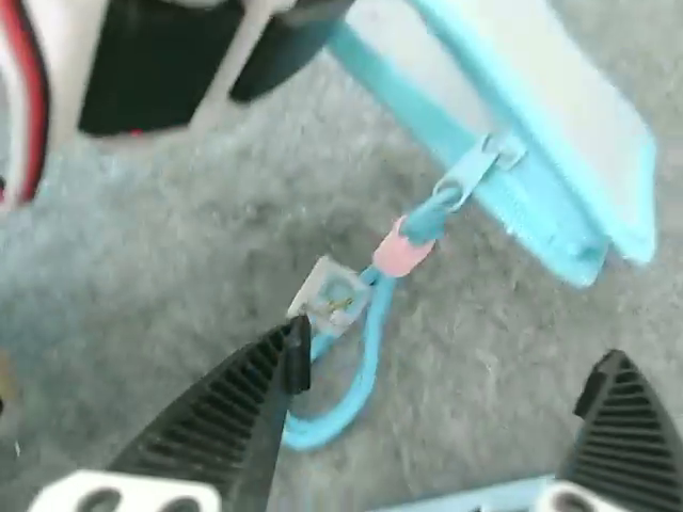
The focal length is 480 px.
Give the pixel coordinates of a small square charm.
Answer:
[331, 299]

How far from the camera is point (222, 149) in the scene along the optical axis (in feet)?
0.795

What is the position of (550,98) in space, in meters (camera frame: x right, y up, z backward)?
(0.057, 0.046, -0.139)

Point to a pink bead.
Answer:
(403, 251)

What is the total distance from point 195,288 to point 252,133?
8.5cm

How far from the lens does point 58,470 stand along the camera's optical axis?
0.619 ft

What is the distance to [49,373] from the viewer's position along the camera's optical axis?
0.199 m

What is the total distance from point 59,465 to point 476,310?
194 mm

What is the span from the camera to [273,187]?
0.793 feet

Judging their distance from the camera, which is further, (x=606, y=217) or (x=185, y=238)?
(x=185, y=238)

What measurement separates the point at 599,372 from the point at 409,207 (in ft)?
0.513

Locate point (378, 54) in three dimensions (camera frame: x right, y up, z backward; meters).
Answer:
(0.008, 0.061, -0.146)

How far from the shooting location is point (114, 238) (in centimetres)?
22.0

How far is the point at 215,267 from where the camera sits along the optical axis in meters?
0.224

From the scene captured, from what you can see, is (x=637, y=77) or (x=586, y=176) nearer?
(x=586, y=176)

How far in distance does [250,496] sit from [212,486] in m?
0.010

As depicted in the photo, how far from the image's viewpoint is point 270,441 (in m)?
0.102

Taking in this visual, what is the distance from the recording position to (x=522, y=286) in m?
0.251

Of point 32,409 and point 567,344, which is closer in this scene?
point 32,409
